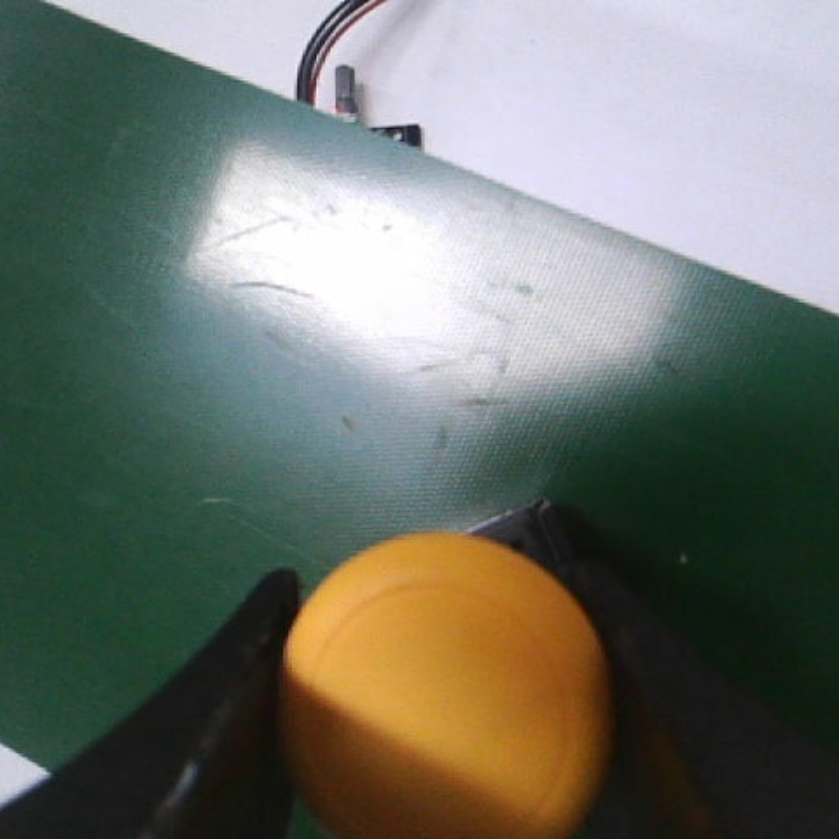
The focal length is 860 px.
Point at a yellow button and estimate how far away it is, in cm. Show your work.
Position in the image: (444, 698)
Edge pixels: (282, 686), (607, 686)
Size in the image = 607 - 282 = 325 px
Physical size: about 3.4 cm
Distance = focal length * physical size / size in the image = 860 * 3.4 / 325 = 9.0 cm
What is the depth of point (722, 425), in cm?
16.1
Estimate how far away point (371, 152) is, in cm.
17.5
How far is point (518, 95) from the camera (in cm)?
24.4
